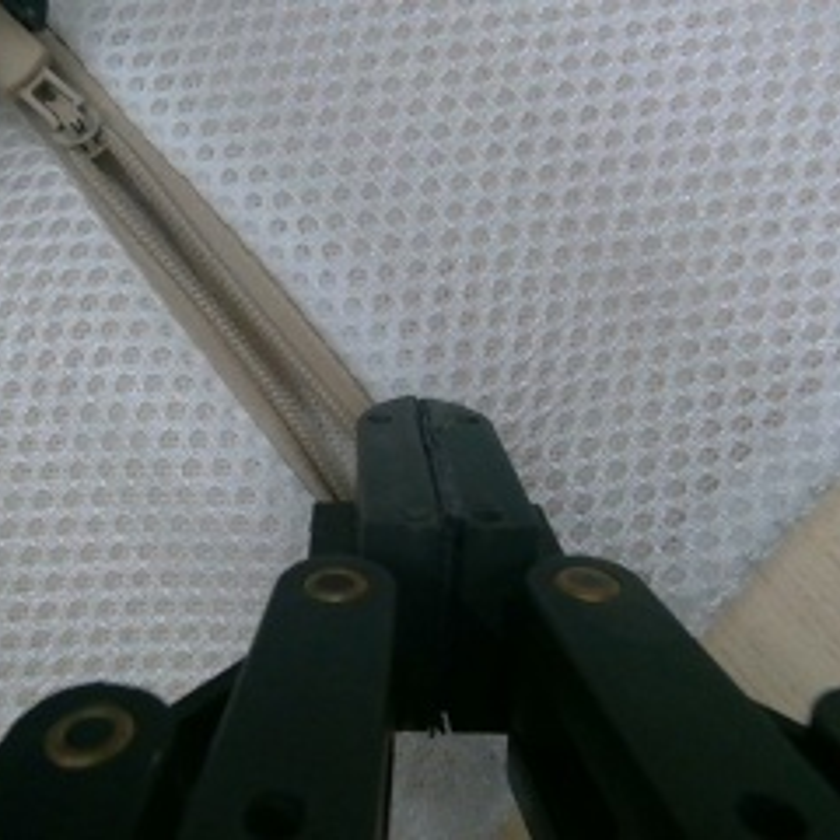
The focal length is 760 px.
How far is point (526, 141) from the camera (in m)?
0.115
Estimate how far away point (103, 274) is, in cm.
11.8
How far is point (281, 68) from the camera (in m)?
0.119
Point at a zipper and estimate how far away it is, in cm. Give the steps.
Pixel: (299, 393)
Endpoints: (131, 255), (202, 199)
Span in pixels = sqrt((202 - 131)^2 + (255 - 199)^2) = 90 px
Real span: about 1.4 cm
Distance = focal length * real span / span in pixels = 760 * 1.4 / 90 = 11.8 cm
